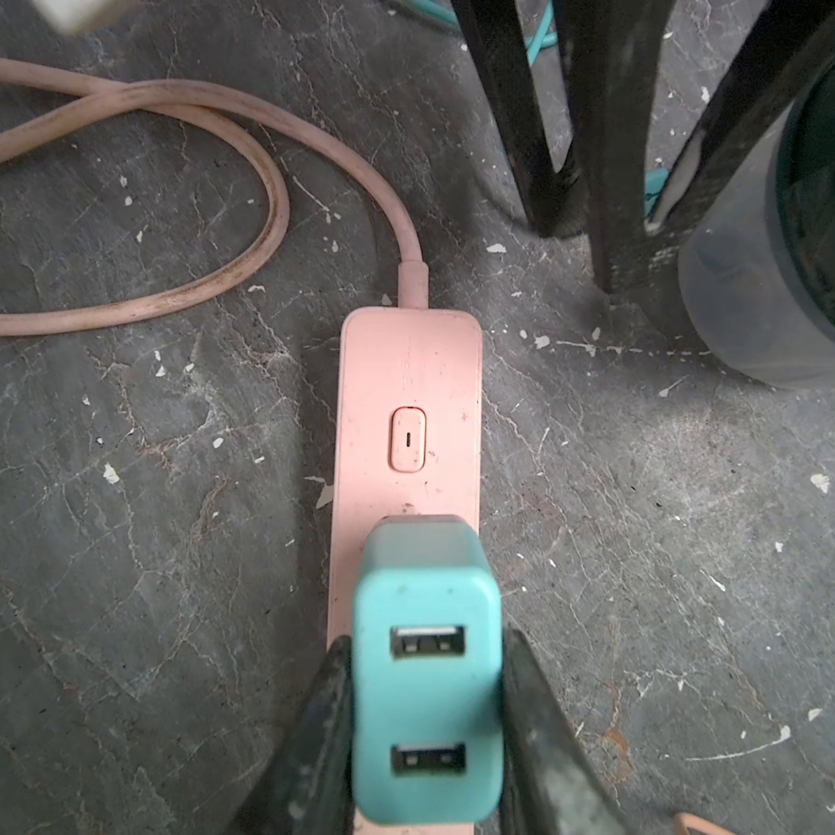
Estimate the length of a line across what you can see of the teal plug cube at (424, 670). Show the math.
Physical size: about 2.5 cm
Opposite edges: (352, 670), (500, 670)
Size in pixels = 500 - 352 = 148 px
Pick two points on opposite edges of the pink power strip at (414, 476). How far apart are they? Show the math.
Physical size: about 4.3 cm
Opposite edges: (335, 473), (480, 480)
Size in pixels = sqrt((480 - 335)^2 + (480 - 473)^2) = 145 px
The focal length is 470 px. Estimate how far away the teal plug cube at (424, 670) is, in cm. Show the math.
Depth = focal length * physical size / size in pixels = 470 * 2.5 / 148 = 7.9 cm
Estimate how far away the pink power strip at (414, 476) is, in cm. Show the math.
Depth = focal length * physical size / size in pixels = 470 * 4.3 / 145 = 13.9 cm
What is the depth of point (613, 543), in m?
0.168
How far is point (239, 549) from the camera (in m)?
0.164
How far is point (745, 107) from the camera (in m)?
0.085
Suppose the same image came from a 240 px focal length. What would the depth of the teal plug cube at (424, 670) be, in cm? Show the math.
Depth = focal length * physical size / size in pixels = 240 * 2.5 / 148 = 4.1 cm
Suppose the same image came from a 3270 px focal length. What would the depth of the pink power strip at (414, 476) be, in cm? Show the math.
Depth = focal length * physical size / size in pixels = 3270 * 4.3 / 145 = 97.0 cm
